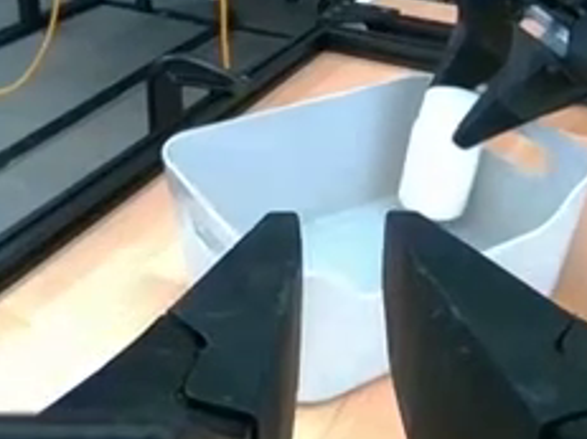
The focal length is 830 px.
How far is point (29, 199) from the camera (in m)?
2.004
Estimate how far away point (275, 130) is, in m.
0.466
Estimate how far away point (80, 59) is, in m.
2.779
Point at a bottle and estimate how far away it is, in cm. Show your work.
Location: (440, 163)
Edge pixels: (411, 145), (480, 162)
Apparent size = sqrt((480 - 411)^2 + (162 - 145)^2) = 71 px
Physical size ≈ 3.9 cm
Distance = focal length * physical size / apparent size = 830 * 3.9 / 71 = 45.6 cm
